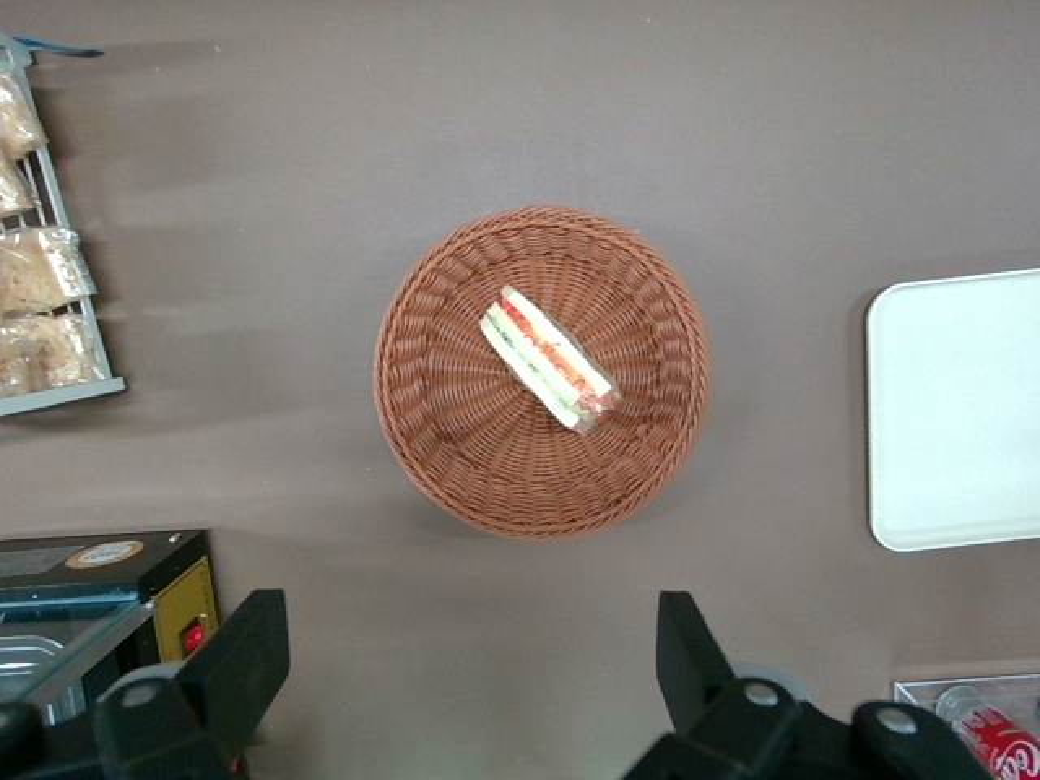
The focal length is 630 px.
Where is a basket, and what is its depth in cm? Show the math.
Pixel: (441, 423)
Opposite edges: (374, 372), (709, 372)
Apparent size = 709 - 374 = 335 px
Physical size ~ 29.2 cm
Depth = focal length * physical size / apparent size = 630 * 29.2 / 335 = 54.9 cm
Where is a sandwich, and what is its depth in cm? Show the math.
Pixel: (551, 359)
Opposite edges: (522, 382), (569, 337)
Apparent size = sqrt((569 - 522)**2 + (382 - 337)**2) = 65 px
Physical size ~ 5.3 cm
Depth = focal length * physical size / apparent size = 630 * 5.3 / 65 = 51.4 cm
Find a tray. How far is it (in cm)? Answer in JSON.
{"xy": [959, 415], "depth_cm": 61.1}
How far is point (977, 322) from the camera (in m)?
0.596
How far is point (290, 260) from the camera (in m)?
0.592
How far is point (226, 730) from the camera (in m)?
0.117
